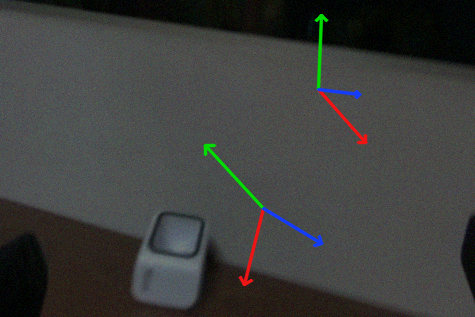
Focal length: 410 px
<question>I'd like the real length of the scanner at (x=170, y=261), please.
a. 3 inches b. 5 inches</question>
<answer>b. 5 inches</answer>
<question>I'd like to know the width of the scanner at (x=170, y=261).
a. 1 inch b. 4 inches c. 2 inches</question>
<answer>b. 4 inches</answer>
